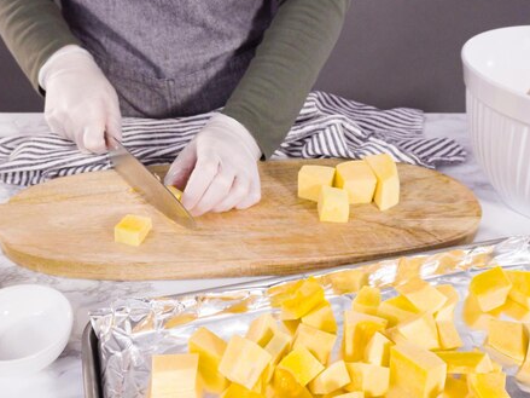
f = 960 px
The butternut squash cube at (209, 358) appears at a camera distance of 81.9 centimetres.
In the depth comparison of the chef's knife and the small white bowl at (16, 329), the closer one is the small white bowl.
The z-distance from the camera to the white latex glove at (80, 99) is 108.8 centimetres.
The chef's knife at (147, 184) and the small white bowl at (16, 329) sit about 24.1 centimetres from each other.
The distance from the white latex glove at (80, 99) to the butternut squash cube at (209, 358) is 39.3 centimetres.
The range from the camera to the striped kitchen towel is 117.5 centimetres.
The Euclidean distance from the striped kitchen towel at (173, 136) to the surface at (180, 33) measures 12.8 centimetres.
